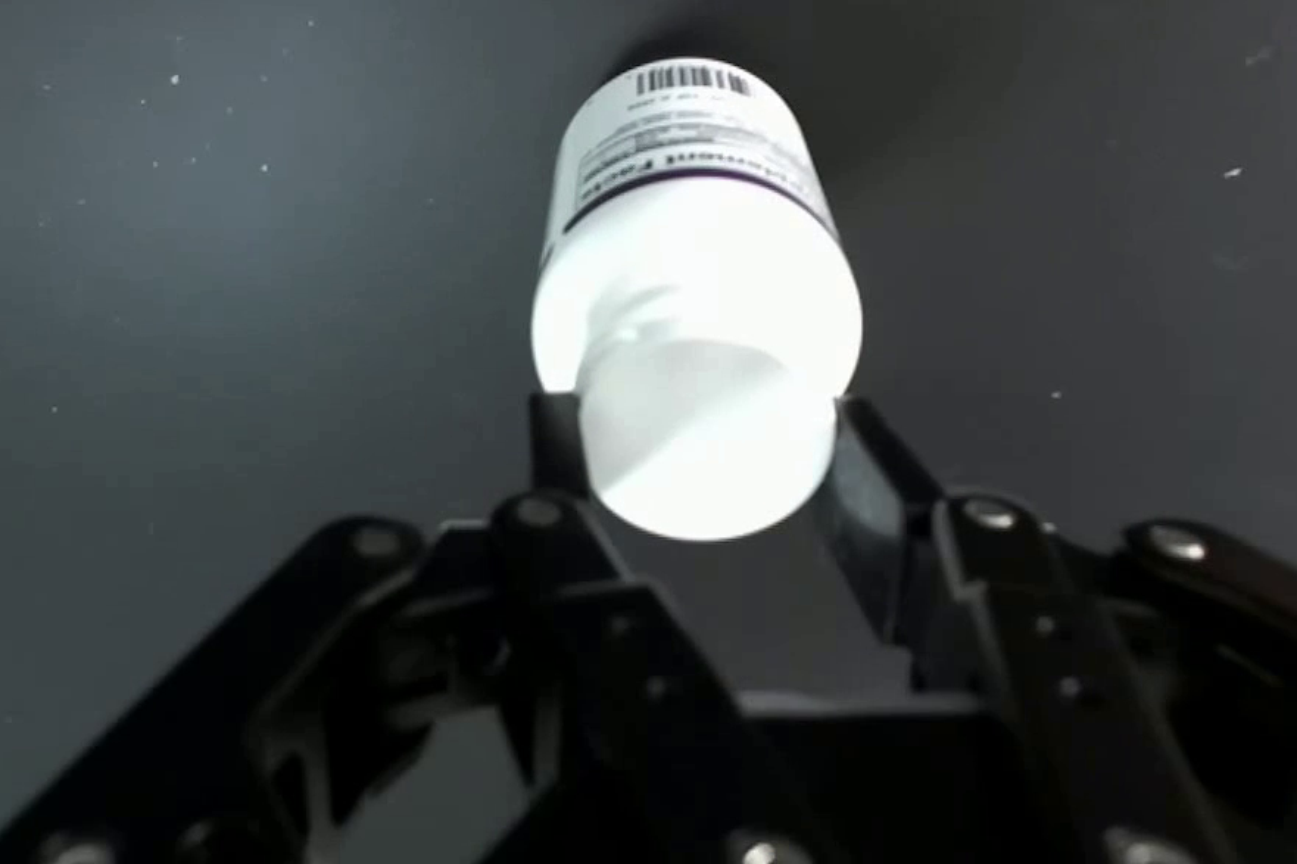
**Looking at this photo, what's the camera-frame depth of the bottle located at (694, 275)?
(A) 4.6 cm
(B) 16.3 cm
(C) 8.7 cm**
B

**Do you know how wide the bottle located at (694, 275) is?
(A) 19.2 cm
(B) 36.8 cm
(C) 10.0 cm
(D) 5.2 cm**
D

